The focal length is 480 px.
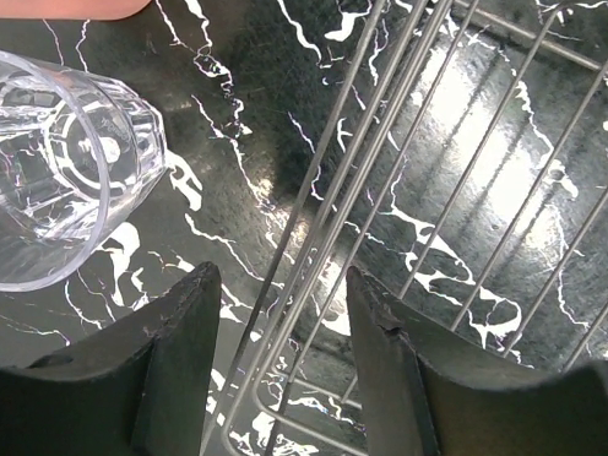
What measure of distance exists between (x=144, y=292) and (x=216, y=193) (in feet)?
0.24

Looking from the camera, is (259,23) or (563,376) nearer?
(563,376)

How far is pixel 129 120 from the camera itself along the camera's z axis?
0.19m

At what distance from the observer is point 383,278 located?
25.4 centimetres

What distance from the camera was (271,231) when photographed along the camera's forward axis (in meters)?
0.25

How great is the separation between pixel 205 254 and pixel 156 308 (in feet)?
0.50

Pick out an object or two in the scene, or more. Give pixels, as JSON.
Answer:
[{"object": "clear glass tumbler", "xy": [20, 164]}]

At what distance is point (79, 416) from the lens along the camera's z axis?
0.05 metres

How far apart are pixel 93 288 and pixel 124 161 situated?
4.85 inches

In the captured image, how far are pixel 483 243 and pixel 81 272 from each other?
0.713 feet

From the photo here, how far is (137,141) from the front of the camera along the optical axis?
19.7cm

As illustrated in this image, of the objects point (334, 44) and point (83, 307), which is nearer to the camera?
point (334, 44)

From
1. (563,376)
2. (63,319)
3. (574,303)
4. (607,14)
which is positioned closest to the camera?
(563,376)

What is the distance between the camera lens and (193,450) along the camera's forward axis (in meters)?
0.11

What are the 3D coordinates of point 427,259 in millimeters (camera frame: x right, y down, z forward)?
(64, 16, 249)

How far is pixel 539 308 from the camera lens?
253mm

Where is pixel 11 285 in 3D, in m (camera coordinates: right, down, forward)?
(-0.105, 0.020, 0.168)

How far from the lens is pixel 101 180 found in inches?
6.09
